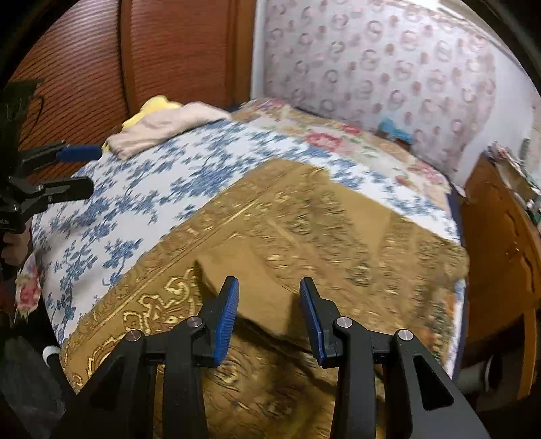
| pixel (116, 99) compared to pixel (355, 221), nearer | pixel (355, 221) |
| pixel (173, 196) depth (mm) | 264 |
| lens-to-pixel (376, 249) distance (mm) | 191 |
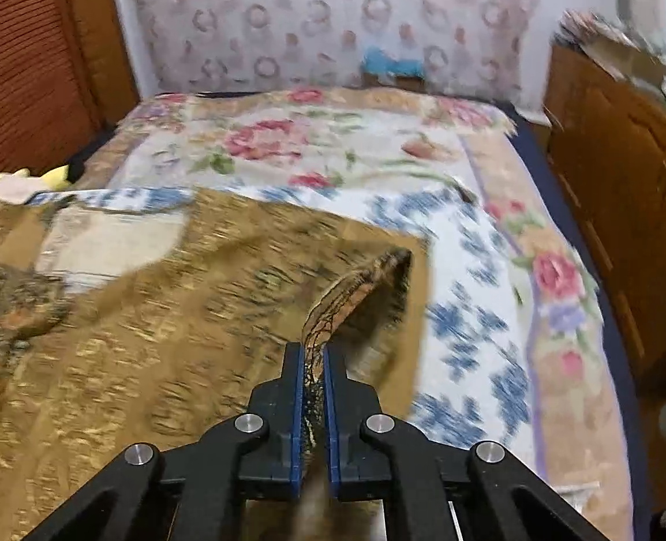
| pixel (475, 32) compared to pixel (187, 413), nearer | pixel (187, 413) |
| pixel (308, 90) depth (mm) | 1234 |
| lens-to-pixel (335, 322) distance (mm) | 161 |
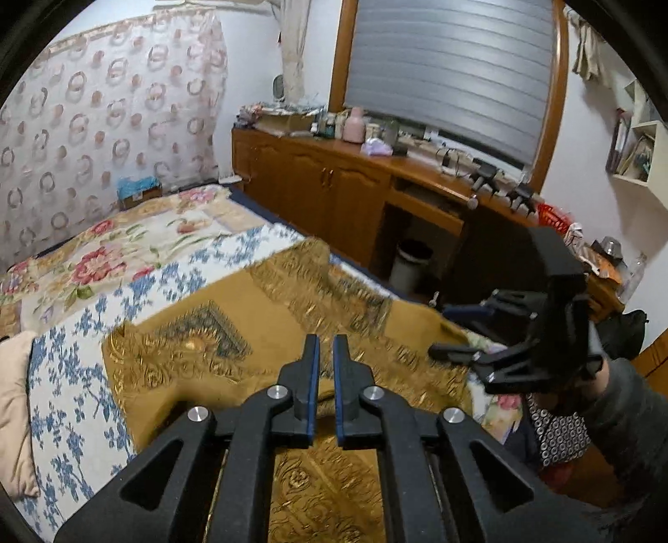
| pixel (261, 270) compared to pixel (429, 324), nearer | pixel (429, 324) |
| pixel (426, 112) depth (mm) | 1255 |
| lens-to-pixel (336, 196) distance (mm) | 1439 |
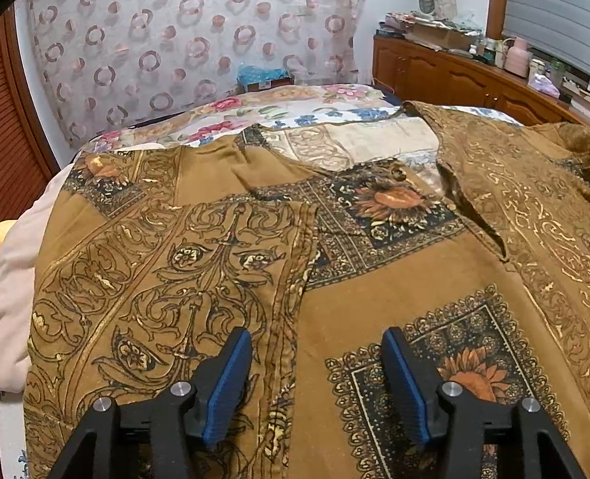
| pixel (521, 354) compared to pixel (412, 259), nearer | pixel (521, 354) |
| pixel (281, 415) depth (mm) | 96 |
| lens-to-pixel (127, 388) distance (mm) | 85 |
